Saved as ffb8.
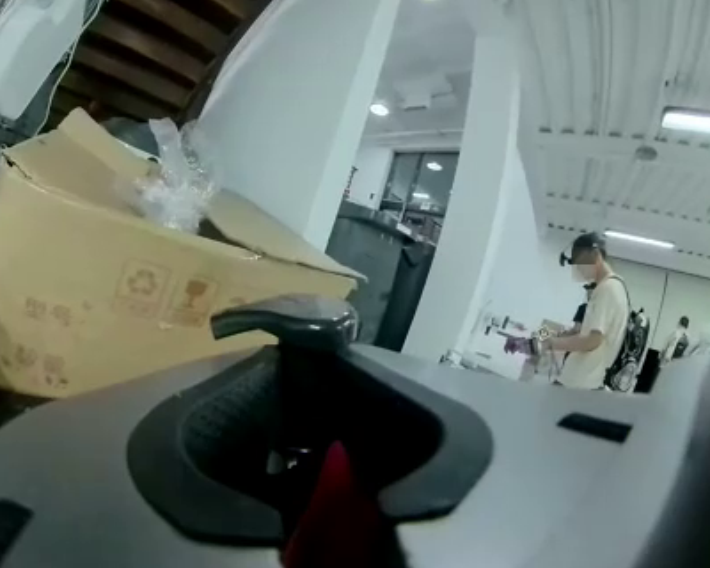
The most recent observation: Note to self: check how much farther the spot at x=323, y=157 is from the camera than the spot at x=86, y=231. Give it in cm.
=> It's 48.4 cm farther away.
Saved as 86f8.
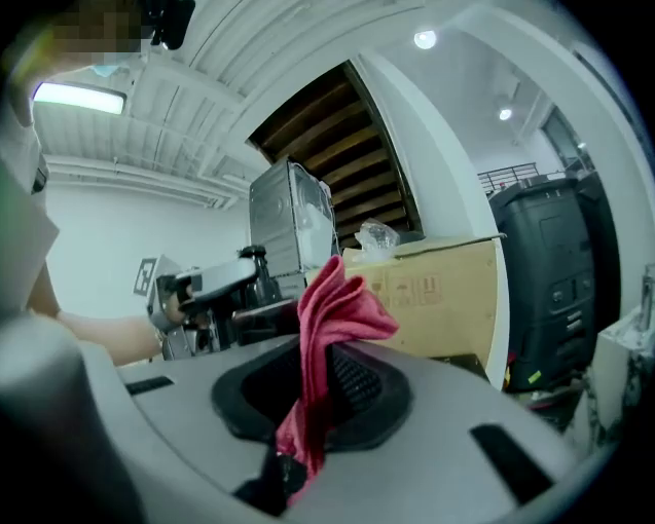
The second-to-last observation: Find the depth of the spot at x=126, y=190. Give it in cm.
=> That's 24.3 cm.
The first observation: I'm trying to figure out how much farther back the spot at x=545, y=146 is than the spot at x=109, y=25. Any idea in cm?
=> By about 188.1 cm.
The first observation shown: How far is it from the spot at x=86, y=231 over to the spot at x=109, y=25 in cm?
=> It's about 186.7 cm.
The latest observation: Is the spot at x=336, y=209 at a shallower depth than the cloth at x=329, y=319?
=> no
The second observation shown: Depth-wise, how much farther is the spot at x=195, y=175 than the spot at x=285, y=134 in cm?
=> My estimate is 25.8 cm.
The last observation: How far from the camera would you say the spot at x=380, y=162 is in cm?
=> The spot at x=380, y=162 sits about 149.3 cm away.
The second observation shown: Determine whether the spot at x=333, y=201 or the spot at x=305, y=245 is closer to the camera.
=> Should be the spot at x=305, y=245.
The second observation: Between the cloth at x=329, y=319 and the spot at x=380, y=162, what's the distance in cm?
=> About 188.3 cm, straight-line.
